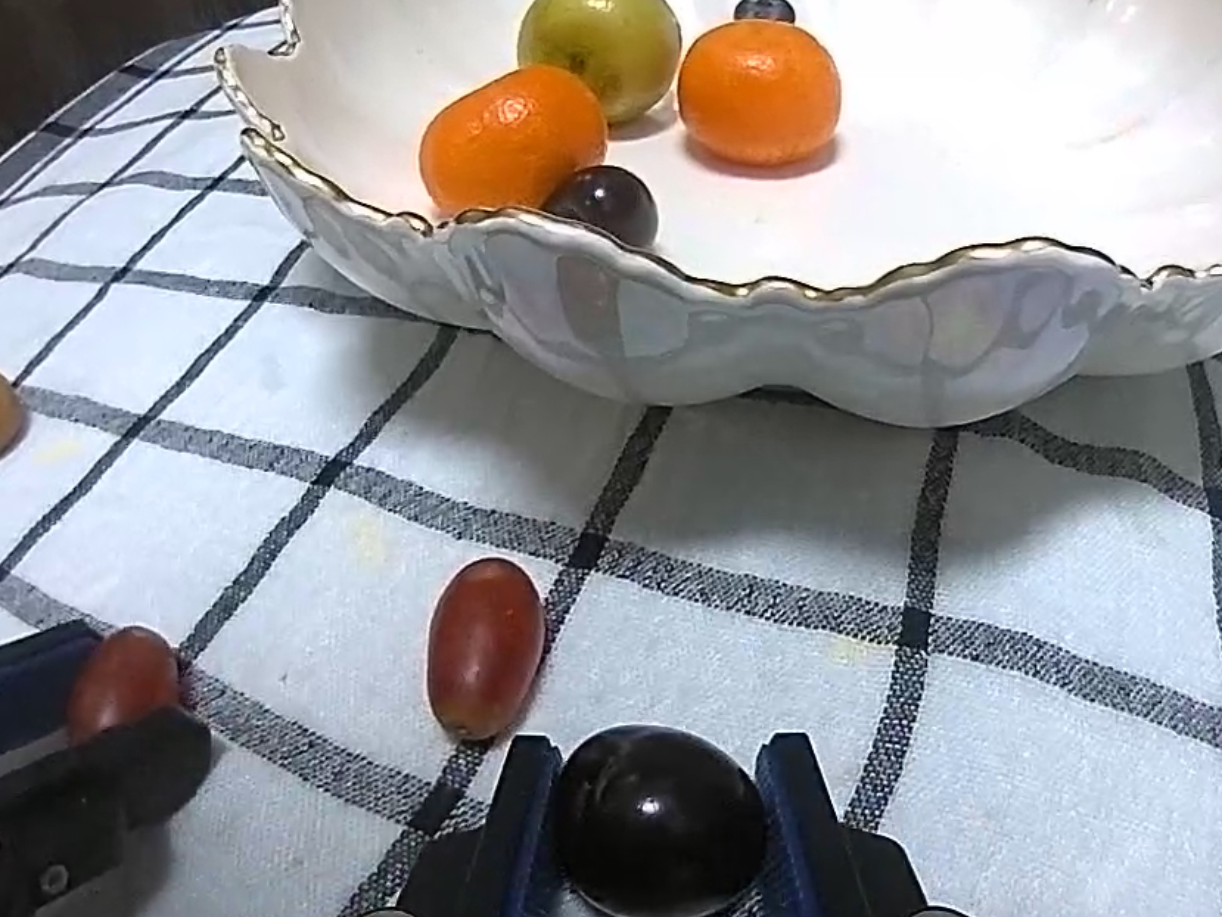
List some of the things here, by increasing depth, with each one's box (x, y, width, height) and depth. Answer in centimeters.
- red grape: [427, 559, 117, 181]; 13.6 cm
- blueberry: [544, 165, 115, 86]; 18.6 cm

